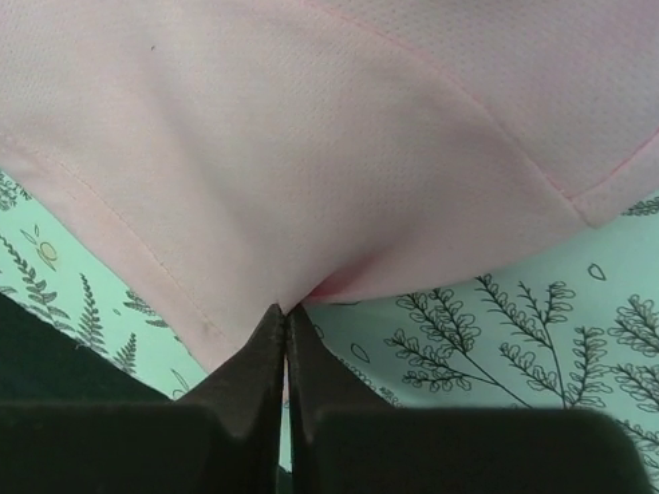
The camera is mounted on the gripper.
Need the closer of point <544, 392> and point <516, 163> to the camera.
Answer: Point <516, 163>.
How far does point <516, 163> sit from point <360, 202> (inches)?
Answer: ~1.3 inches.
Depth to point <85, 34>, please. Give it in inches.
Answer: ~5.0 inches.
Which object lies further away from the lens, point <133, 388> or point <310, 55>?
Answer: Point <133, 388>.
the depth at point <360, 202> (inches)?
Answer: ~4.7 inches.
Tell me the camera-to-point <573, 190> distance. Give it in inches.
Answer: ~4.2 inches.
